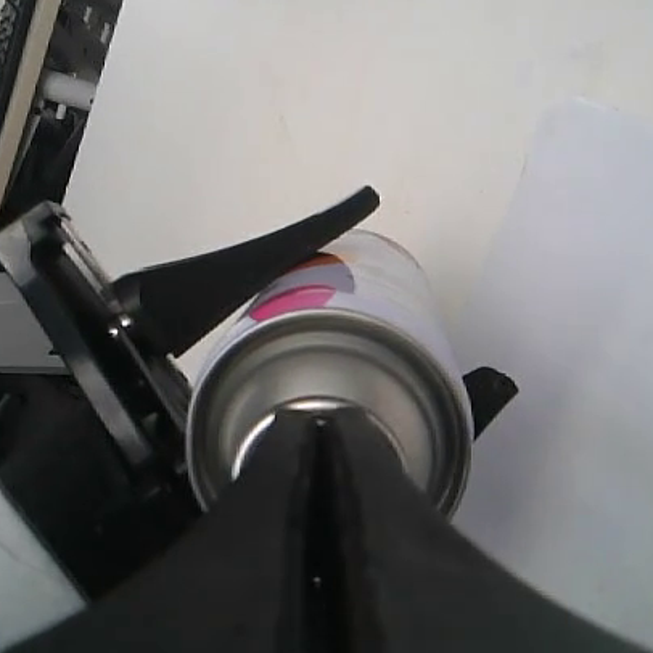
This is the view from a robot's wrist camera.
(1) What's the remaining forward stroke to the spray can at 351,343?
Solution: 1.0in
